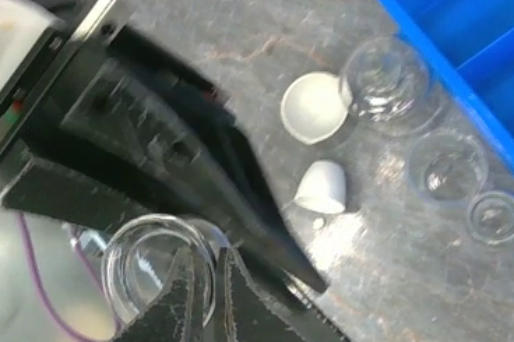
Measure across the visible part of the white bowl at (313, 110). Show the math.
Physical span ≈ 6.5 cm
Opposite edges: (303, 76), (321, 140)
Span in pixels = √((321 - 303)² + (140 - 76)²) = 66 px
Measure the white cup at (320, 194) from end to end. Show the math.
Physical span ≈ 4.8 cm
Opposite edges: (320, 161), (320, 212)
Span in pixels = 212 - 161 = 51 px
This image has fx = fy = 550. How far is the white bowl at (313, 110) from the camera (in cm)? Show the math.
Distance = focal length × physical span / span in pixels = 550 × 6.5 / 66 = 54.2 cm
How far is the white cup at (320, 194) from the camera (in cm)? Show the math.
Distance = focal length × physical span / span in pixels = 550 × 4.8 / 51 = 51.8 cm
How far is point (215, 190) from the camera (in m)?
0.188
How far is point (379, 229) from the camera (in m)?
0.486
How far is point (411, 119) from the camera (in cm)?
48.7
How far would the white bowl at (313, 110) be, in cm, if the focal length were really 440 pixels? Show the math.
Distance = focal length × physical span / span in pixels = 440 × 6.5 / 66 = 43.3 cm
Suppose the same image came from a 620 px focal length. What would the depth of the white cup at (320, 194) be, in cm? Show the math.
Distance = focal length × physical span / span in pixels = 620 × 4.8 / 51 = 58.4 cm
